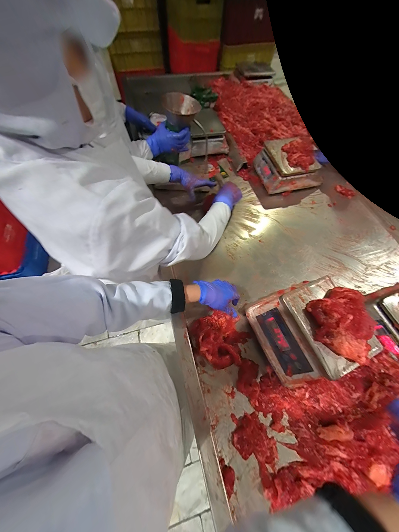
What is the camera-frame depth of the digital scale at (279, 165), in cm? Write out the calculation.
Edges: (253, 166), (321, 166)
Actual span across the line of sight ~ 32.3 cm
Span in the image = 321 - 253 = 68 px
Focal length ~ 180 px
Distance = focal length * actual span / span in the image = 180 * 32.3 / 68 = 85.5 cm
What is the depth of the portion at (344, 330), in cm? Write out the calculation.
Edges: (348, 288), (348, 360)
Actual span across the line of sight ~ 17.2 cm
Span in the image = 360 - 288 = 72 px
Distance = focal length * actual span / span in the image = 180 * 17.2 / 72 = 43.0 cm
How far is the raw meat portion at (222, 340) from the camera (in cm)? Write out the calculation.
Edges: (190, 336), (248, 336)
Actual span across the line of sight ~ 17.3 cm
Span in the image = 248 - 190 = 58 px
Distance = focal length * actual span / span in the image = 180 * 17.3 / 58 = 53.7 cm
